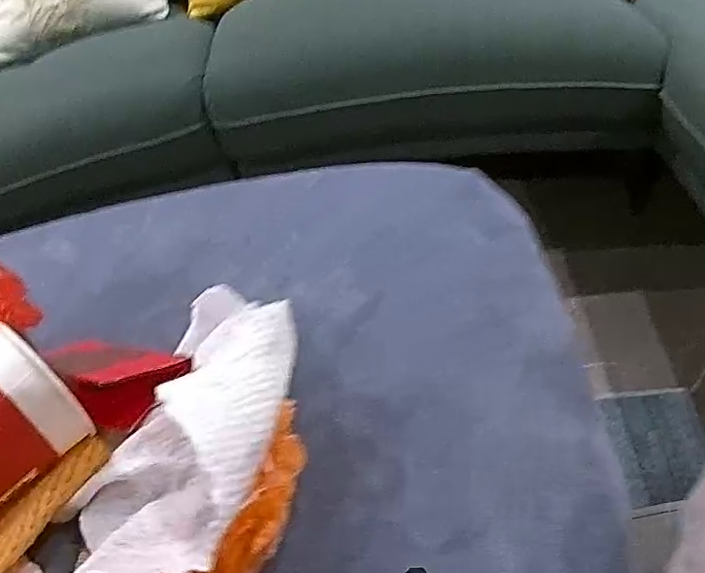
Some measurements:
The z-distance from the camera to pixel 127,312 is 13.6 in.
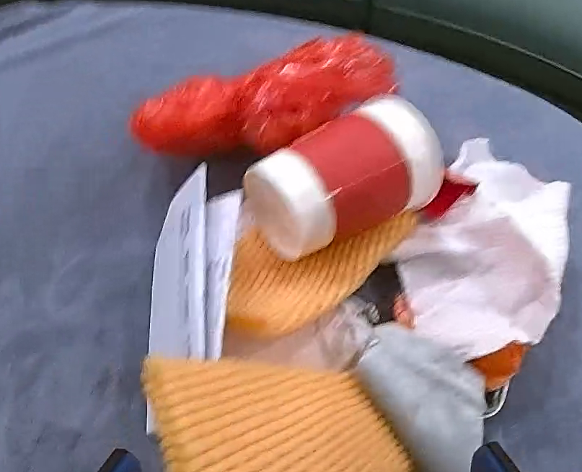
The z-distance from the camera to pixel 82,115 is 12.5 in.
